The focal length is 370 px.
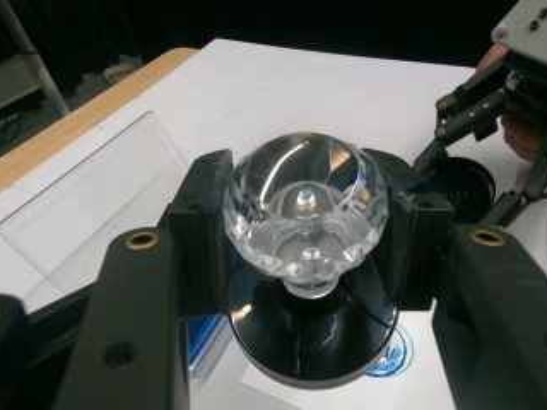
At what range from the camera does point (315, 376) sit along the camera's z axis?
9.6 centimetres

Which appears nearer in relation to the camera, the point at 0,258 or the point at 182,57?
the point at 0,258

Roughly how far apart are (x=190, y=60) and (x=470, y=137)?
1.384 feet

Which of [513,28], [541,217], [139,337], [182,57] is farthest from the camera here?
[182,57]

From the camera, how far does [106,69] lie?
2176 millimetres

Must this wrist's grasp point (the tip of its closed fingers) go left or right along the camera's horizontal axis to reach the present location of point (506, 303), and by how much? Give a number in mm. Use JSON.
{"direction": "right", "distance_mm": 32}

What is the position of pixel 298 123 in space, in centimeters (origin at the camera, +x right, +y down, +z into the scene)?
(2.9, -9.4, 43.0)

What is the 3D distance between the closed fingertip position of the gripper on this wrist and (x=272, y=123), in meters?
0.339

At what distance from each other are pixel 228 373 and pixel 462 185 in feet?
0.665

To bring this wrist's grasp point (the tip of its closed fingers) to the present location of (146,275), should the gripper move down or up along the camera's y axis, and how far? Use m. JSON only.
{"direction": "down", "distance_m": 0.017}

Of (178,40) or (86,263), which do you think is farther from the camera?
(178,40)

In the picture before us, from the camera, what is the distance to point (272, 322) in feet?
0.341

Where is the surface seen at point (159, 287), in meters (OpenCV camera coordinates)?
(-0.020, 0.014, 0.065)

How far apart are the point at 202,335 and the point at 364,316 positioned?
16.1cm

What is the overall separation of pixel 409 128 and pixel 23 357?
1.335ft

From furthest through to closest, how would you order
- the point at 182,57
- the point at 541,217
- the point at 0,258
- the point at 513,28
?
the point at 182,57 > the point at 0,258 > the point at 541,217 > the point at 513,28

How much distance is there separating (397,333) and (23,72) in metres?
1.899

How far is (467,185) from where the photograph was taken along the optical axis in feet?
0.843

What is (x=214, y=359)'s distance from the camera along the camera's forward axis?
24.1 cm

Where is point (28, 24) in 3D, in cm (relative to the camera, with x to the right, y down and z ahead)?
(-113.3, -83.3, 171.3)

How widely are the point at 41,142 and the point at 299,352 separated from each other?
0.509 m

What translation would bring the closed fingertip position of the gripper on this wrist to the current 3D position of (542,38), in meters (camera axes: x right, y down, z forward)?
(0.135, -0.083, 0.083)

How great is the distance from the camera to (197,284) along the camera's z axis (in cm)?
8.6

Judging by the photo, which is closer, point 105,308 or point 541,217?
point 105,308

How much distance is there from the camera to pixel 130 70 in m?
2.199

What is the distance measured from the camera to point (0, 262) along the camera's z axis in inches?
12.57

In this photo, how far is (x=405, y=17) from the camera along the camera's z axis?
2.435 ft
